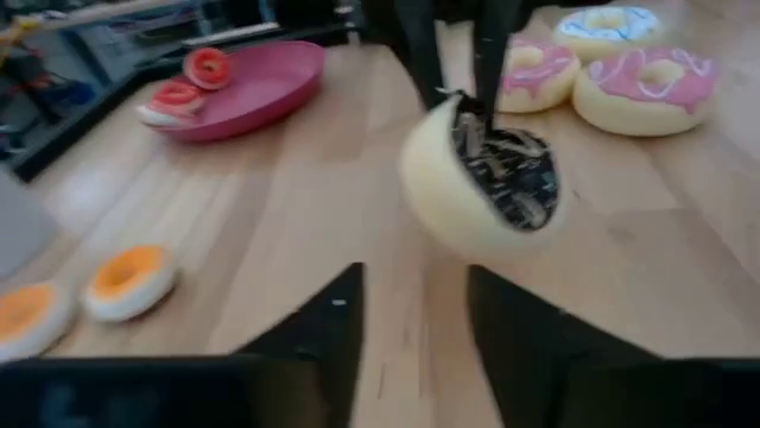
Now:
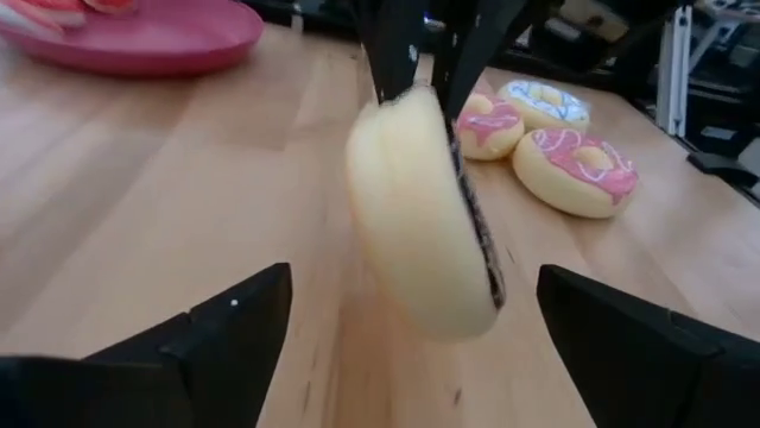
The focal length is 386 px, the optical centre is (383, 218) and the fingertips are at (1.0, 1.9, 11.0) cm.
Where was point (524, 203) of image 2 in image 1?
[590, 141]
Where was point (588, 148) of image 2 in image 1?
[654, 62]
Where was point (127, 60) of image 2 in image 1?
[237, 122]
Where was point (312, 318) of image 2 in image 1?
[403, 282]
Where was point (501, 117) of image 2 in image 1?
[551, 63]
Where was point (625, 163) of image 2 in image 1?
[699, 65]
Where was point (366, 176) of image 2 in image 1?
[410, 179]
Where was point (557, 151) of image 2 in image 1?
[615, 79]
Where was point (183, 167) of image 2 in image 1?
[292, 190]
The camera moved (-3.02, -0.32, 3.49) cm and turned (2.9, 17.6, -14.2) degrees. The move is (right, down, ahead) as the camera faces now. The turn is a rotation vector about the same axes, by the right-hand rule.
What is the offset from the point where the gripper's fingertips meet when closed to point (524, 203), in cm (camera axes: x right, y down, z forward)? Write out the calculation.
In image 1: (590, 141)
Lens distortion: small
Without the rotation = (590, 141) rotated by (-2.9, -17.6, 14.2) degrees = (464, 202)
Parallax in x = 464 − 524 = -60 px
Pixels from centre = 464 − 383 = 81 px
Depth = (focal length × move right − pixels from centre × move ahead) / parallax = (386 × (-3.02) − 81 × 3.49) / (-60) = (-1165.72 − 282.69) / (-60) = -1448.41 / (-60) = 24.1 cm
Right of the camera = (x − centre x) × depth / focal length = (524 − 383) × 24.1 / 386 = 8.8 cm
Down from the camera = (y − centre y) × depth / focal length = (203 − 218) × 24.1 / 386 = -0.9 cm
Offset = (right, down, depth) − fingertips = (8.8, -0.9, 24.1) − (1.0, 1.9, 11.0) = (7.8, -2.8, 13.1) cm
Between the fingers? no
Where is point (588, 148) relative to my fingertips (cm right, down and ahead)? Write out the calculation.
In image 1: (654, 62)
Lens distortion: small
Without the rotation = (654, 62) rotated by (-2.9, -17.6, 14.2) degrees = (524, 152)
Parallax in x = 524 − 588 = -64 px
Pixels from centre = 524 − 383 = 141 px
Depth = (focal length × move right − pixels from centre × move ahead) / parallax = (386 × (-3.02) − 141 × 3.49) / (-64) = (-1165.72 − 492.09) / (-64) = -1657.81 / (-64) = 25.9 cm
Right of the camera = (x − centre x) × depth / focal length = (588 − 383) × 25.9 / 386 = 13.8 cm
Down from the camera = (y − centre y) × depth / focal length = (148 − 218) × 25.9 / 386 = -4.7 cm
Offset = (right, down, depth) − fingertips = (13.8, -4.7, 25.9) − (1.0, 1.9, 11.0) = (12.8, -6.6, 14.9) cm
Between the fingers? no
